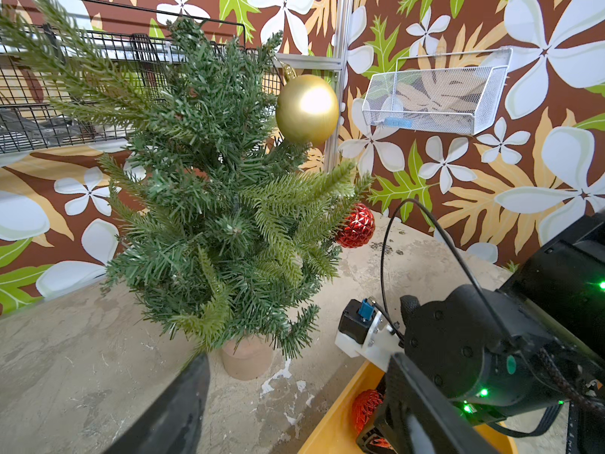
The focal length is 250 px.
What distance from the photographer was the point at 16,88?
372 millimetres

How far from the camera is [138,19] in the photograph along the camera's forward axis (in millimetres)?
438

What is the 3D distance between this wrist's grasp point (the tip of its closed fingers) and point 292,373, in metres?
0.32

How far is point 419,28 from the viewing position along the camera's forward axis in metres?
0.64

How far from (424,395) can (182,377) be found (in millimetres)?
73

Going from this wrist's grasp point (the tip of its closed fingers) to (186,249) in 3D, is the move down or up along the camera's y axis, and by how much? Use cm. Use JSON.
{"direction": "up", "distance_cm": 3.1}

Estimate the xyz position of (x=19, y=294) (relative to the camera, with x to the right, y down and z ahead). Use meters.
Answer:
(-0.527, 0.117, 0.468)

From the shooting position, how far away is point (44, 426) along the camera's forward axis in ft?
1.01

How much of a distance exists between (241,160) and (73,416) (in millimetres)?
374

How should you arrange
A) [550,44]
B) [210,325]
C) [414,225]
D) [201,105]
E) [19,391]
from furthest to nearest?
1. [414,225]
2. [550,44]
3. [19,391]
4. [201,105]
5. [210,325]

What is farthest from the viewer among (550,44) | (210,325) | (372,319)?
(550,44)

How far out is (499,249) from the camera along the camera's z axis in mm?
666

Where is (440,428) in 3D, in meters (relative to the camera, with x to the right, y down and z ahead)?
(0.035, 0.047, 0.064)

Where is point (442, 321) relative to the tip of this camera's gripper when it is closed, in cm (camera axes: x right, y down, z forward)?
(9.7, 1.1, 8.1)

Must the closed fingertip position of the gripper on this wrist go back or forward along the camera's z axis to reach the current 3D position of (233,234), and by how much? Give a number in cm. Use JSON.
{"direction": "forward", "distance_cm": 6.8}

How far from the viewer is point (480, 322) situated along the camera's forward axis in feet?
0.51

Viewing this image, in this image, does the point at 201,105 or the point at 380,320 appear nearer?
the point at 201,105

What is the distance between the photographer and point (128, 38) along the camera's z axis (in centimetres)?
43.2

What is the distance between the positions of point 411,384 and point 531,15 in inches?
28.44

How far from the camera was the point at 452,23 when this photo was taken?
586 mm

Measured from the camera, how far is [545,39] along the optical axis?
490 millimetres

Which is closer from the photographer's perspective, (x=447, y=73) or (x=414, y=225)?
(x=447, y=73)

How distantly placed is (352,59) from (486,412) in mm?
873

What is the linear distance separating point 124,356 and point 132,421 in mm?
98

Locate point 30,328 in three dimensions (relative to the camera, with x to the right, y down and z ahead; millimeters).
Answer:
(-450, 157, 416)

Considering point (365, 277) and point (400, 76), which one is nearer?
point (365, 277)

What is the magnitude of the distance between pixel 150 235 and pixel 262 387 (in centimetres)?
25.2
